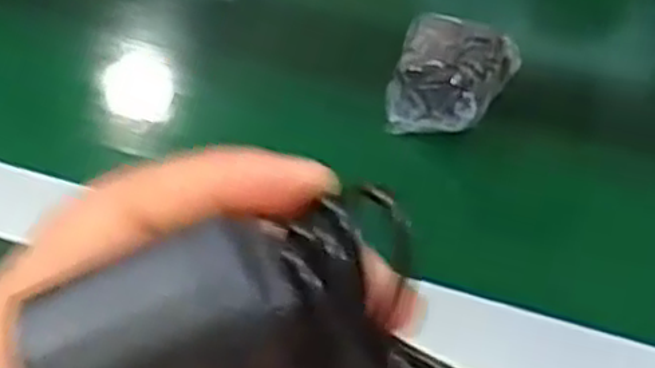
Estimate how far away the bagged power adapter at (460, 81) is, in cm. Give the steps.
Edges: (392, 71), (517, 71)
Real span ~ 8.4 cm
Apparent span = 517 - 392 = 125 px
Focal length ~ 910 px
Depth = focal length * real span / apparent span = 910 * 8.4 / 125 = 61.2 cm
